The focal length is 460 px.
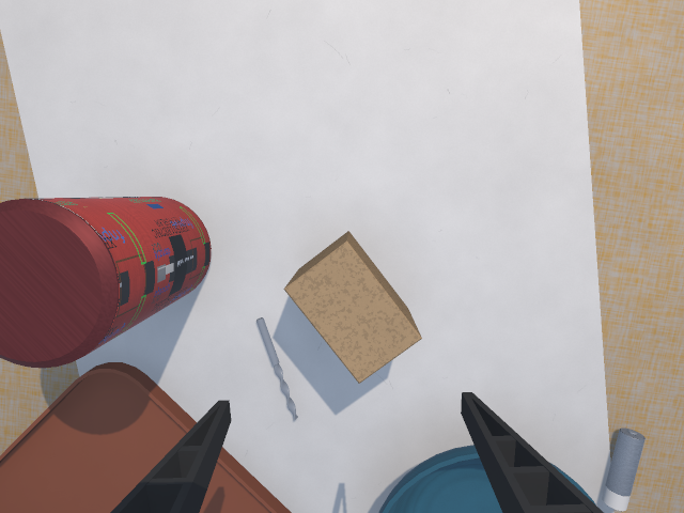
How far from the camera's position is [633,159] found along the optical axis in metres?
0.277

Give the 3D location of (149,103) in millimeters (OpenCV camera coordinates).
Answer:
(-118, -94, 279)

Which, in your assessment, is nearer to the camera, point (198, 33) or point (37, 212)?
point (37, 212)

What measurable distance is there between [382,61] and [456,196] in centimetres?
9.2

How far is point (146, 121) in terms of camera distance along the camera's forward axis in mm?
281

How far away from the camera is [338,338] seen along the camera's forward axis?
23.1 centimetres

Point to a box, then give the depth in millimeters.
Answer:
(353, 308), 228 millimeters

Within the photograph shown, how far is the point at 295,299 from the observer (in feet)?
0.750

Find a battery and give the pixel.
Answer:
(623,468)

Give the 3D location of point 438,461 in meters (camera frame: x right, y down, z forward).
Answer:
(0.056, 0.118, 0.264)

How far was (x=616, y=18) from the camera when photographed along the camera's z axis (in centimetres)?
26.7

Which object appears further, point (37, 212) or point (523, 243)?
point (523, 243)

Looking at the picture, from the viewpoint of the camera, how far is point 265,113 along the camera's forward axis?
10.96 inches

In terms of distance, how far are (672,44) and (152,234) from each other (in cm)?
30.9

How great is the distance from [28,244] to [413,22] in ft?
0.752

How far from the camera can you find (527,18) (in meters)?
0.267

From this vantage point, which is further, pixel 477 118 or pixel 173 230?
pixel 477 118

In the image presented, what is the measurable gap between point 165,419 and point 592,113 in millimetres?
333

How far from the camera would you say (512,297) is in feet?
0.950

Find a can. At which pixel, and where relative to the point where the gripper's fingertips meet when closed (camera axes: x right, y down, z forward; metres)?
(91, 270), offset (-0.094, -0.036, 0.044)
